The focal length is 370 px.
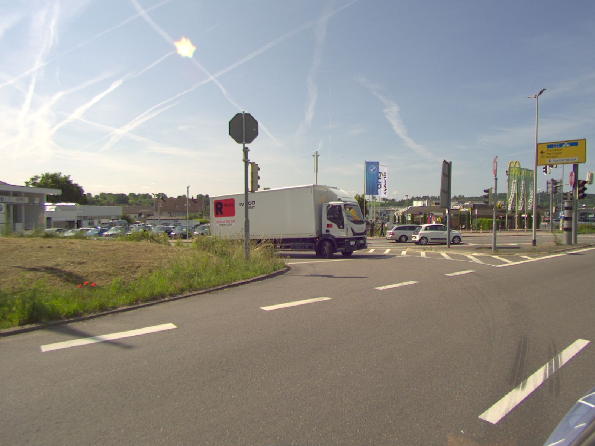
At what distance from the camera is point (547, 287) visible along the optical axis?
8241 mm

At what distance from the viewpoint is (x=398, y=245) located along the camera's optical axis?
27.1 meters

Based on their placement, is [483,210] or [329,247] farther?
[483,210]

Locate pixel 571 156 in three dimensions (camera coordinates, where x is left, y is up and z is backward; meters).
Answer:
(-16.69, 3.93, -22.66)

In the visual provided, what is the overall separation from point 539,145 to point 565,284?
53.8ft

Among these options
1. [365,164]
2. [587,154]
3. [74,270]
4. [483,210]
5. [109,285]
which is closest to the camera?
[109,285]

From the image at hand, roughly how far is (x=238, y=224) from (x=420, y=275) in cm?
1281

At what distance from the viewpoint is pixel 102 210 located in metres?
79.3

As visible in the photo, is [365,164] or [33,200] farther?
[33,200]

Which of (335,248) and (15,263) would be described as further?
(335,248)

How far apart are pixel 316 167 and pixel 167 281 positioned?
4976cm

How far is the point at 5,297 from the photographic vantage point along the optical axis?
674 cm

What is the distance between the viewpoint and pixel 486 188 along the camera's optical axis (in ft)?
60.0

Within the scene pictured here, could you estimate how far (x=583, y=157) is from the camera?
878 inches

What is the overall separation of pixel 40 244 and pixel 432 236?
24.2 m

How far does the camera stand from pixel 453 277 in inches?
376

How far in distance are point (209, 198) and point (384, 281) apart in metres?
15.1

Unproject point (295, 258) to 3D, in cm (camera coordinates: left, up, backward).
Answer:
(9, -173, -1860)

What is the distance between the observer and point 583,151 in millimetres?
22296

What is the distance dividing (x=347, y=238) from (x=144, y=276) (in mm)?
11241

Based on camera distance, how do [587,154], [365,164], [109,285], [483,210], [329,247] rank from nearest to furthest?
[109,285] < [329,247] < [587,154] < [365,164] < [483,210]

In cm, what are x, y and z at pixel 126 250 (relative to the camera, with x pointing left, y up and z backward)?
(604, -93, -1295)

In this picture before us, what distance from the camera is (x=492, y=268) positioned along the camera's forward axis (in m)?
11.4
